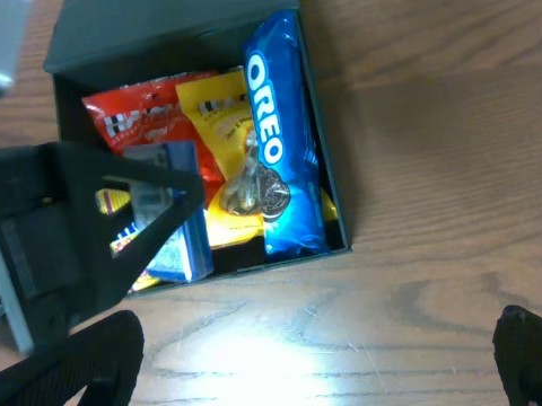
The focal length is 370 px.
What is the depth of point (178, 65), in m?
0.292
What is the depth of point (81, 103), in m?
0.296
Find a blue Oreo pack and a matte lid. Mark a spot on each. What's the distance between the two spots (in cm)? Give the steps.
Blue Oreo pack: at (274, 74), depth ≈ 25.5 cm
Matte lid: at (104, 27), depth ≈ 28.0 cm
Offset across the image ≈ 14.2 cm
Depth offset = 28.0 − 25.5 = 2.5 cm
Straight-line distance = √(offset across the image² + depth offset²) = √(14.2² + 2.5²) = 14.4 cm
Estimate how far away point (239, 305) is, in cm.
32.3
